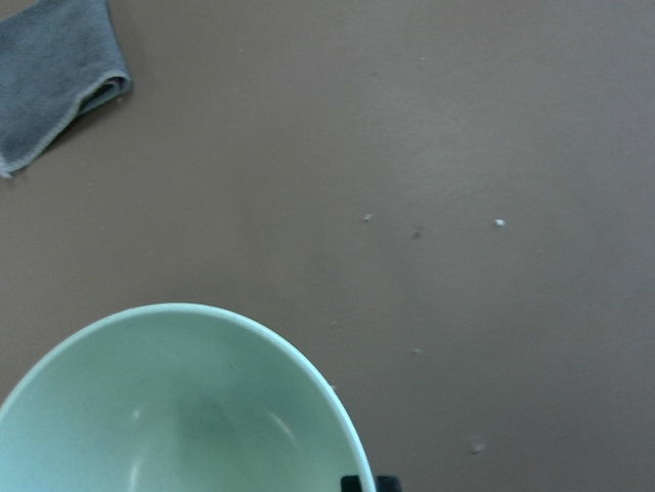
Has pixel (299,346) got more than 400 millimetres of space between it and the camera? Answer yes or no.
No.

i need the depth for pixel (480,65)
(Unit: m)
Approx. 0.242 metres.

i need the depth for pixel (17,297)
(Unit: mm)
Approx. 277 millimetres.

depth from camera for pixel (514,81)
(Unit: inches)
Approx. 9.2 inches.

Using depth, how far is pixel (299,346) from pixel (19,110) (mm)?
Approx. 261 millimetres.

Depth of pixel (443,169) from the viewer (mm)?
Approx. 229 millimetres.

